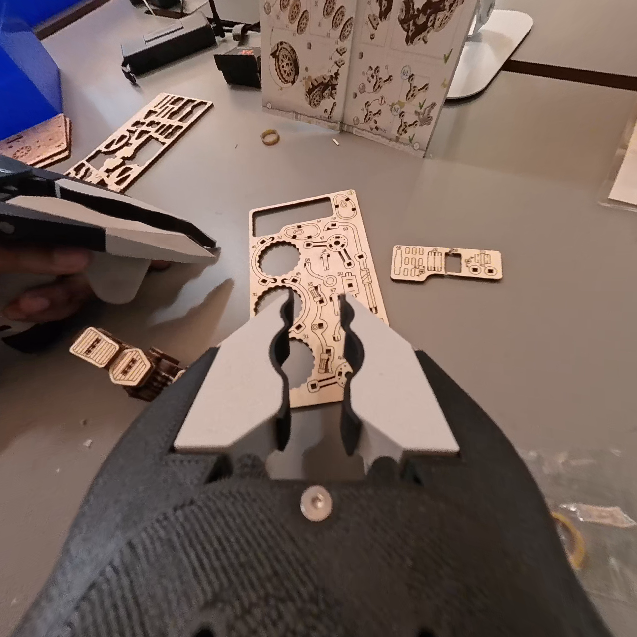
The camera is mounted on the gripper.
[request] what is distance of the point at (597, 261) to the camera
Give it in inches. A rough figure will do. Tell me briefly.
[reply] Looking through the camera, the point at (597, 261) is about 7in away.
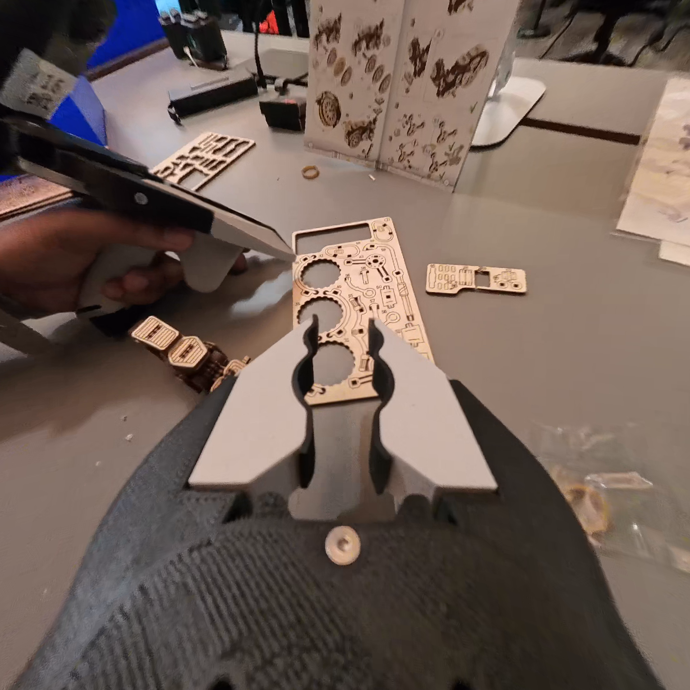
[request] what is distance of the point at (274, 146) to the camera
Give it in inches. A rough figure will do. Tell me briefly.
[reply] Looking through the camera, the point at (274, 146) is about 14in away.
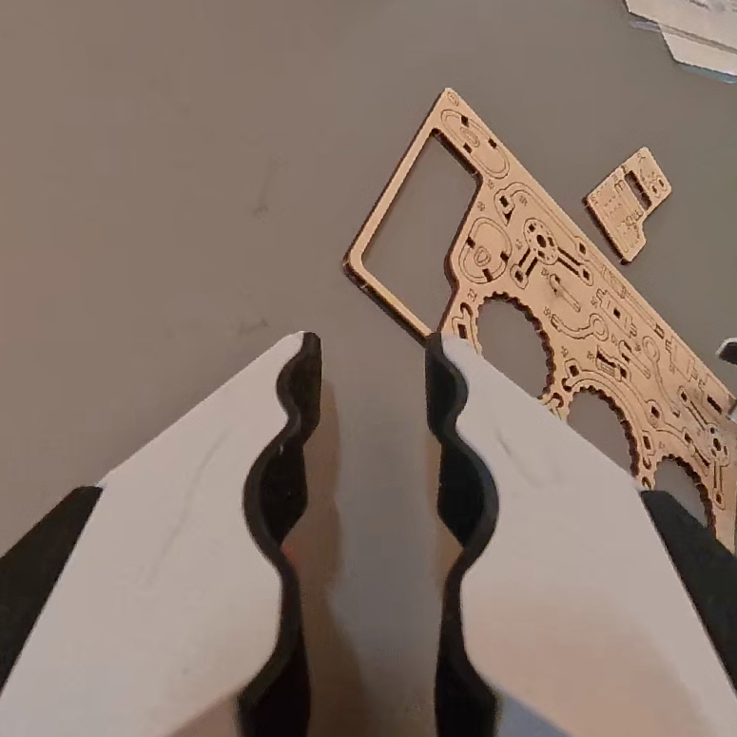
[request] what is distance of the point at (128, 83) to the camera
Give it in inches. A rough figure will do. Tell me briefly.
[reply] Looking through the camera, the point at (128, 83) is about 7in away.
